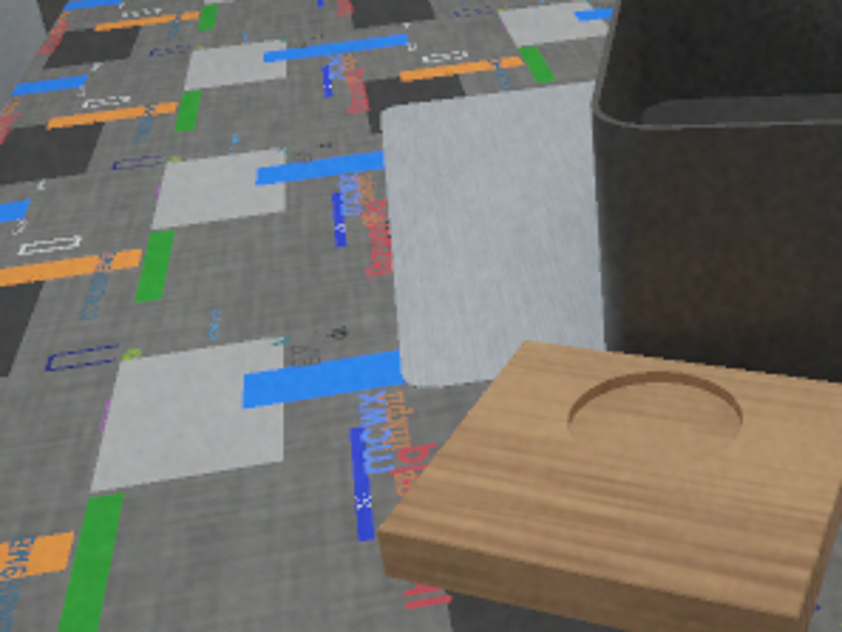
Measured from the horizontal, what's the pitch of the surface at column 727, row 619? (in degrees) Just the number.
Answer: 89
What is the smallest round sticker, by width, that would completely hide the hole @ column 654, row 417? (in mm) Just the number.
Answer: 46
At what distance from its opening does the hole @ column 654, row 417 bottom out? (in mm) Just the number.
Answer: 4
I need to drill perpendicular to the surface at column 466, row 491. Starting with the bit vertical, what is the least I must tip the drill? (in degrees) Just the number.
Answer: 0
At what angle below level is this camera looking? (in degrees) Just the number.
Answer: 29
